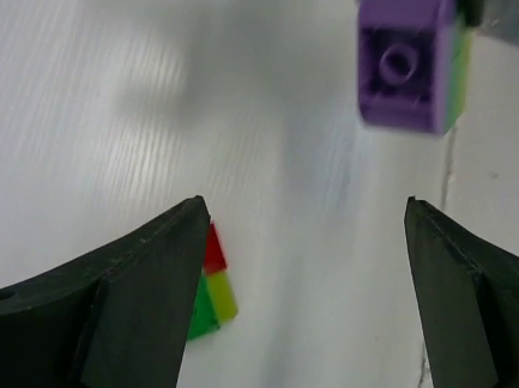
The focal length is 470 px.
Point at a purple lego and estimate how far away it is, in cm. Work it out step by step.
Location: (405, 8)
Opposite edges: (358, 54), (451, 54)
Span in pixels = 451 − 358 = 93 px
Physical span ≈ 3.4 cm
Depth = focal length × physical span ÷ span in pixels = 470 × 3.4 ÷ 93 = 17.2 cm
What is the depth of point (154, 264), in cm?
10.6
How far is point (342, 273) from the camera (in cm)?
34.7
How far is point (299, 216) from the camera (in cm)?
34.2
